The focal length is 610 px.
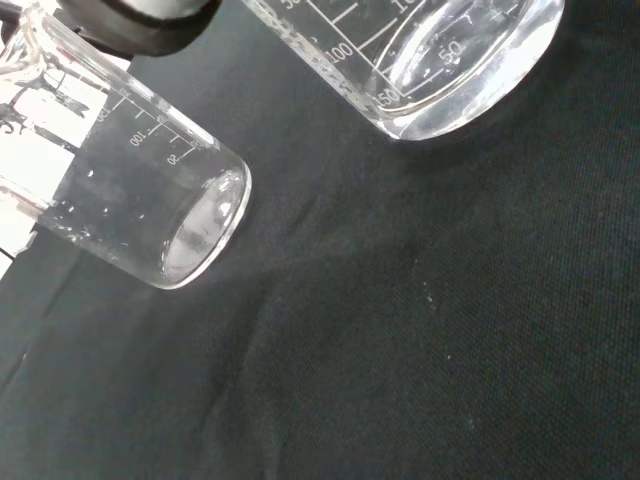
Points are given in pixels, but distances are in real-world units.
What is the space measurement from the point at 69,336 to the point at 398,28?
9.46 inches

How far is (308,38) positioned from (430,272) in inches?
2.53

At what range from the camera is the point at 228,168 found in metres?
0.24

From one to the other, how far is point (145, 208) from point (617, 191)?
0.16 metres

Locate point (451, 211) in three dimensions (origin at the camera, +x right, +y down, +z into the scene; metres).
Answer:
(0.030, -0.007, 0.145)

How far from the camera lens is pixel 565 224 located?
0.389ft

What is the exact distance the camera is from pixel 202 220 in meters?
0.23

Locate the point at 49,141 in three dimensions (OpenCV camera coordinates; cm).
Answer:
(-8.8, -3.2, 19.9)

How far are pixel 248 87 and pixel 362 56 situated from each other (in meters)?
0.17

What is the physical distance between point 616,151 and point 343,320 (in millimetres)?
72

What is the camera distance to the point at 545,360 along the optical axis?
0.347 ft

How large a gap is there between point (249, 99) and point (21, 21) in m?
0.12

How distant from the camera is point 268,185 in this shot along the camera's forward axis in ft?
0.75

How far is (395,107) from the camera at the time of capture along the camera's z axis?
160 millimetres

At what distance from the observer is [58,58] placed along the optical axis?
7.70 inches

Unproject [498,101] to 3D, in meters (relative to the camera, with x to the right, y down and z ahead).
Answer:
(0.044, -0.035, 0.154)

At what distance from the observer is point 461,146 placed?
0.509 feet

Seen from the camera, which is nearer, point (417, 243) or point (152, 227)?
point (417, 243)

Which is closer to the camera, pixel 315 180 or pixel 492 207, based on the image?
pixel 492 207

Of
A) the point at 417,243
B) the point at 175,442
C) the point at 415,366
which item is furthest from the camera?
the point at 175,442

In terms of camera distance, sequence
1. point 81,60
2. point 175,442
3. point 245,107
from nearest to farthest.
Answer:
point 175,442 → point 81,60 → point 245,107

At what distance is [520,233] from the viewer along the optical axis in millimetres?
125

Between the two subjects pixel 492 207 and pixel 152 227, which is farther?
pixel 152 227
